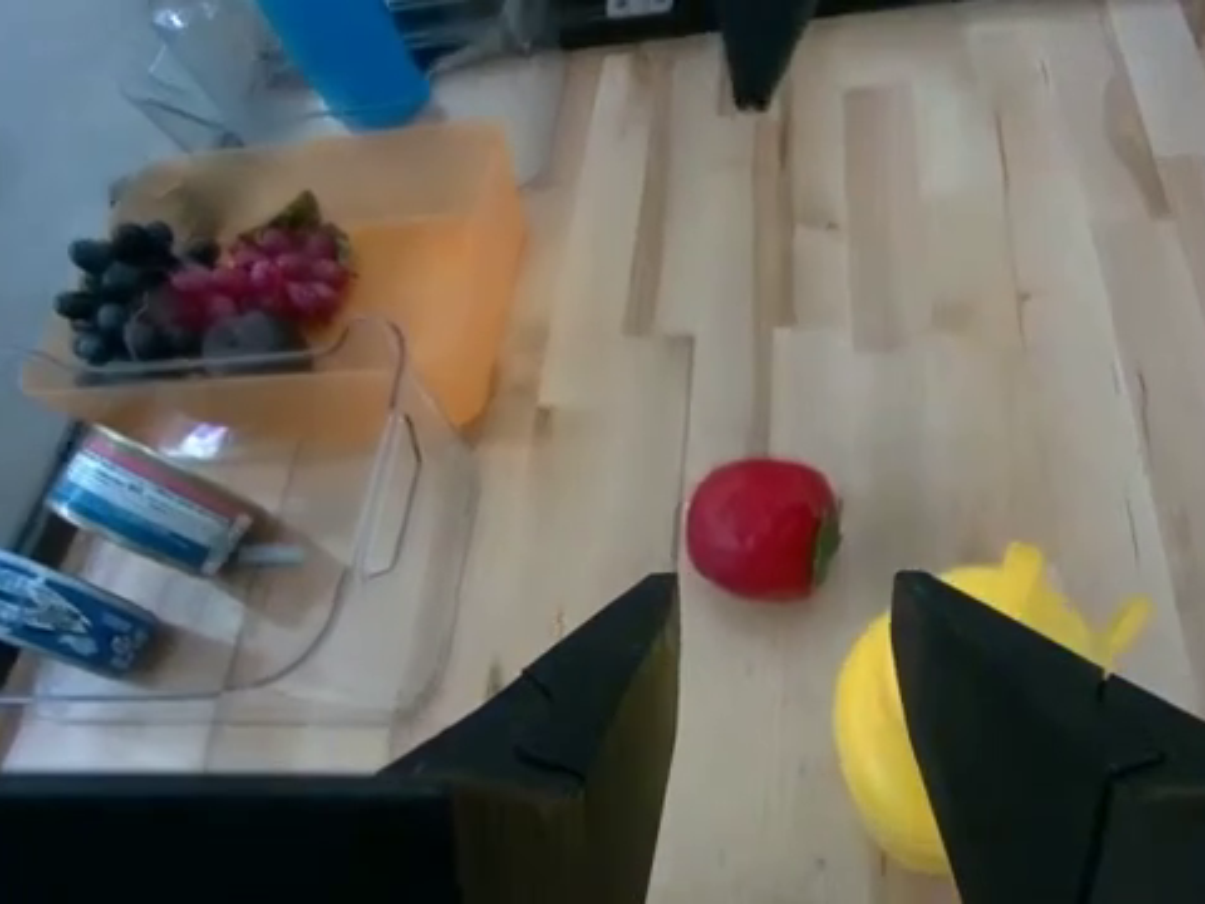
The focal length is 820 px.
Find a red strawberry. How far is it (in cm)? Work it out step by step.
Position in the image: (764, 505)
Edges: (686, 529), (839, 529)
Size in pixels = 839 - 686 = 153 px
Actual size ≈ 6.6 cm
Depth = focal length × actual size / size in pixels = 820 × 6.6 / 153 = 35.4 cm
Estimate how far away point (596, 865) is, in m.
0.062
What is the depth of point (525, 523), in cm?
42.1
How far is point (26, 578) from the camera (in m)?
0.355
